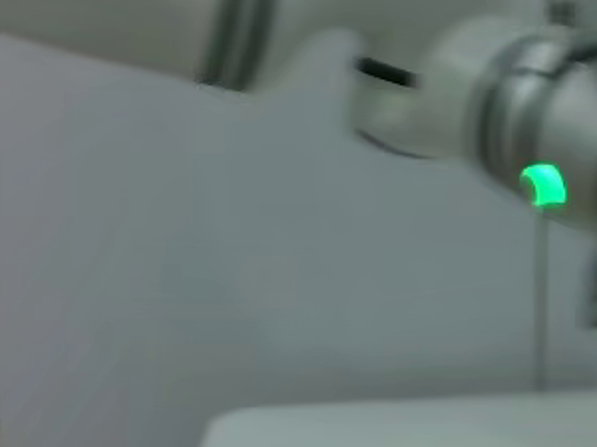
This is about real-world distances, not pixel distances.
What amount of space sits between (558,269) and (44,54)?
34.9 cm

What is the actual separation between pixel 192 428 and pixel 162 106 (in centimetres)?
21.9

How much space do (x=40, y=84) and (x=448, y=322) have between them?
0.978ft

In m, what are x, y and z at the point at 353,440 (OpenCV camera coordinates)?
(0.032, 0.129, 0.708)

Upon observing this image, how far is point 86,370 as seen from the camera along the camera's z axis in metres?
0.820

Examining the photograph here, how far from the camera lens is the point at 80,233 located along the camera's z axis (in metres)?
0.797

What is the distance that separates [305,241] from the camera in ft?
2.567

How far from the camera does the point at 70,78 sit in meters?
0.773

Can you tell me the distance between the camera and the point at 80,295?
807mm

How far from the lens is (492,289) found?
77.7 centimetres

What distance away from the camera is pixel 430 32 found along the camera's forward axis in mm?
468

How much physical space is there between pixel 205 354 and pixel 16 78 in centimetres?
21.1

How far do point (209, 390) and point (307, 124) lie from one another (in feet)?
0.635

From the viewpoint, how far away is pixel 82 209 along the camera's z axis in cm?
79.3

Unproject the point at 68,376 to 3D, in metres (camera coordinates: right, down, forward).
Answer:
(-0.154, 0.104, 0.822)

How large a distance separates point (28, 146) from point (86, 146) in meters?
0.037

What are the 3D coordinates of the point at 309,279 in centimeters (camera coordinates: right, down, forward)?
(0.7, 3.6, 78.8)

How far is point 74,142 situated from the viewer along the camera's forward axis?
78.3 cm
